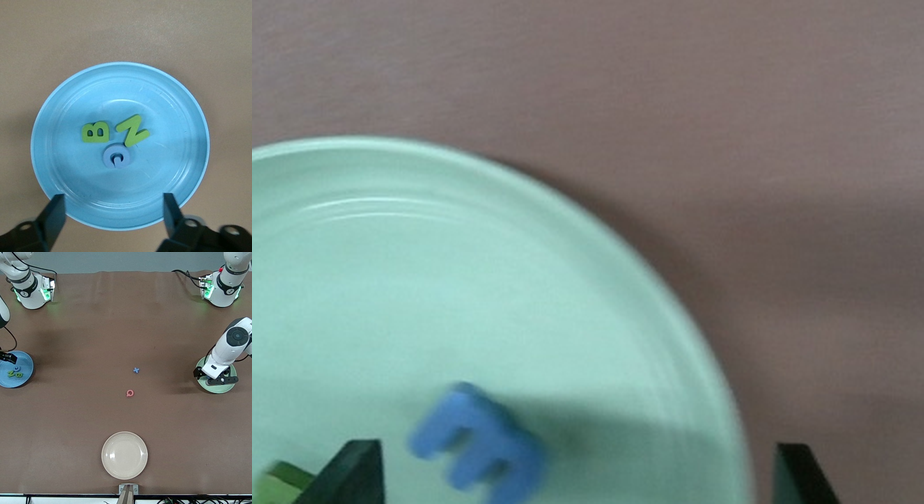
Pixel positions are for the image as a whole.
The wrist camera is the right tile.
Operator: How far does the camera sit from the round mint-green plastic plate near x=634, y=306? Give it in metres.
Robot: Roughly 0.183 m.
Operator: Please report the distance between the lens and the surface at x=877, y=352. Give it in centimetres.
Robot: I'd say 19.6 cm.
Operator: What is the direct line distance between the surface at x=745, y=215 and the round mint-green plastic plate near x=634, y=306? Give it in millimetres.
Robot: Looks like 42 mm.
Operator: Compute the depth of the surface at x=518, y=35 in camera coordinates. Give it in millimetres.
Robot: I'd estimate 192 mm.
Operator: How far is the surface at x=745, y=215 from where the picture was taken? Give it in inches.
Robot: It's 7.6 in away.
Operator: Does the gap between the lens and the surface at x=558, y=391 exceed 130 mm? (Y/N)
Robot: Y
